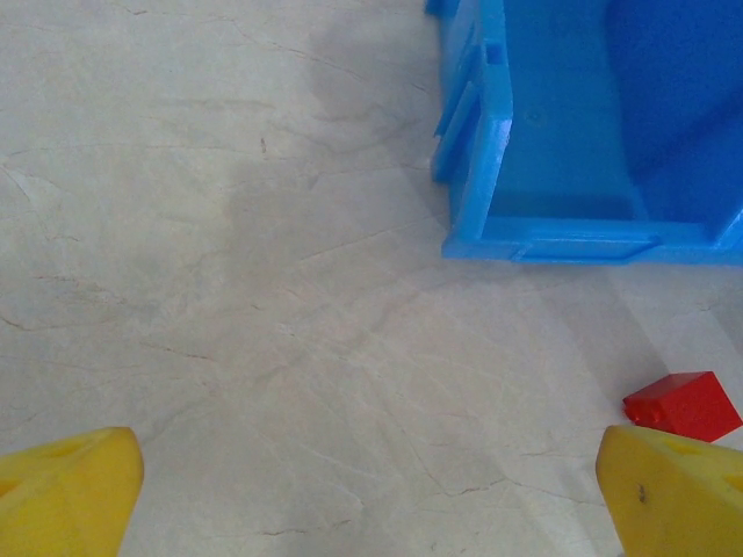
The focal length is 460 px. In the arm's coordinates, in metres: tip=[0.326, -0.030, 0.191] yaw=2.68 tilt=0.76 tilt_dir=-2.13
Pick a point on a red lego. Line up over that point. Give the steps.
Red lego: at (687, 405)
Where the gripper would land: (337, 434)
Offset right in the picture ≈ 0.187 m
Offset up in the picture ≈ 0.014 m
Picture right, in the arm's axes = (cos(yaw), sin(yaw)) = (cos(2.68), sin(2.68)) = (-0.895, 0.445)
Picture up, in the arm's axes = (-sin(yaw), cos(yaw)) = (-0.445, -0.895)
Move = offset right × picture right + offset up × picture up = 0.187 × (-0.895, 0.445) + 0.014 × (-0.445, -0.895) = (-0.174, 0.071) m
Goal = tip + move = (0.326, -0.030) + (-0.174, 0.071) = (0.152, 0.041) m
Length of the move = √((-0.174)² + 0.071²) = 0.188 m
Lined up already (within 0.02 m)? 0.188 ≥ 0.02, so no
